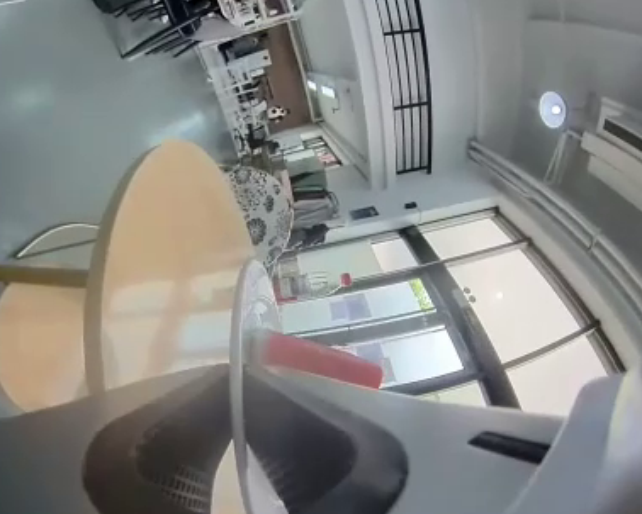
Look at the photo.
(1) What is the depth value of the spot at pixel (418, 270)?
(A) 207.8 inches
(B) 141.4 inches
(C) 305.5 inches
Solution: B
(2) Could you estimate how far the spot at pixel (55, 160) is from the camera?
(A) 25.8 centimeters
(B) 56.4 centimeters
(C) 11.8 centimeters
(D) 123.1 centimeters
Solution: B
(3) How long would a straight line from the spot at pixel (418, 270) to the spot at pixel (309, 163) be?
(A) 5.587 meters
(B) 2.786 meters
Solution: B
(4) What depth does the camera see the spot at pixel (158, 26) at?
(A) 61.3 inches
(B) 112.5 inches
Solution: A
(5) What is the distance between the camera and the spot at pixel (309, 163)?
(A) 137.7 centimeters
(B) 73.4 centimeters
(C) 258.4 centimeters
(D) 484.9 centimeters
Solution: D
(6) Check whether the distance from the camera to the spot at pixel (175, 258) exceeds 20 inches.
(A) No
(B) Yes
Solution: A
